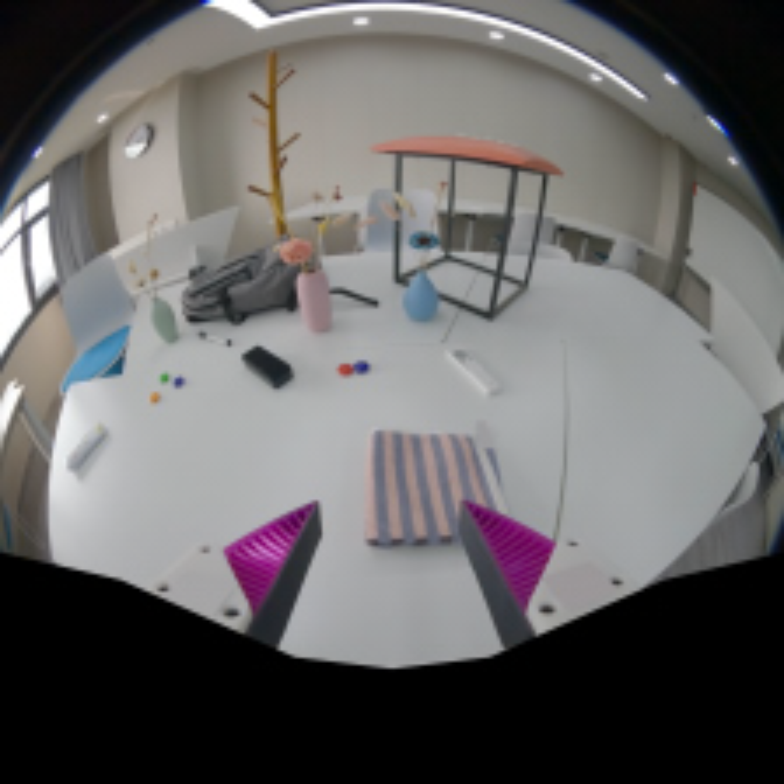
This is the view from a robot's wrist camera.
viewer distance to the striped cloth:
422 mm
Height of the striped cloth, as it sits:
26 mm
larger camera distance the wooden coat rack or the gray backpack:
The wooden coat rack
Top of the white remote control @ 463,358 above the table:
15 mm
